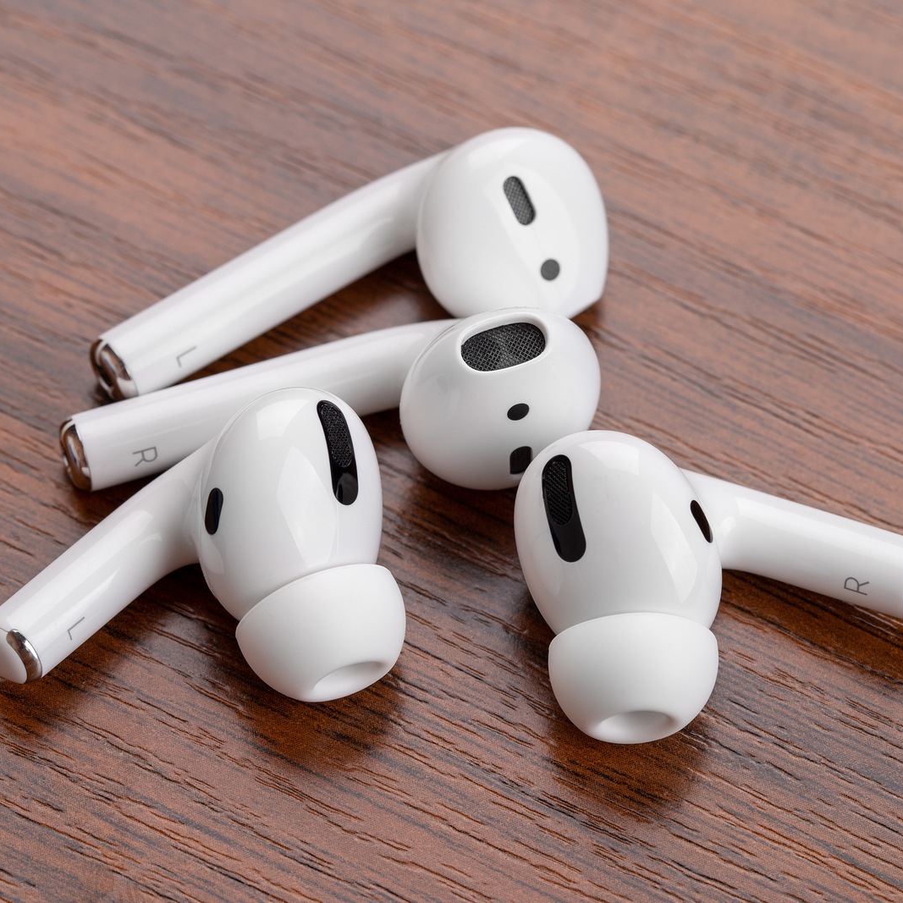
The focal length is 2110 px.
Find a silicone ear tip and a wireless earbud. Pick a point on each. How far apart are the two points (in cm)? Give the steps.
Silicone ear tip: at (327, 632), depth: about 13.9 cm
Wireless earbud: at (386, 368), depth: about 15.7 cm
Gap in the image plane: about 1.8 cm
Depth gap = 15.7 - 13.9 = 1.8 cm
Total distance = sqrt(gap in the image plane^2 + depth gap^2) = sqrt(1.8^2 + 1.8^2) = 2.5 cm
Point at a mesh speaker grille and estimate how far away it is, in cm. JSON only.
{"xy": [503, 347], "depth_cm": 14.7}
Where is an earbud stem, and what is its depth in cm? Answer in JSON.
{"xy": [228, 393], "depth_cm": 15.4}
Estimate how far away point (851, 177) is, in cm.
17.8
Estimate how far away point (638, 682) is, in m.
0.138
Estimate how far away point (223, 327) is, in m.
0.160
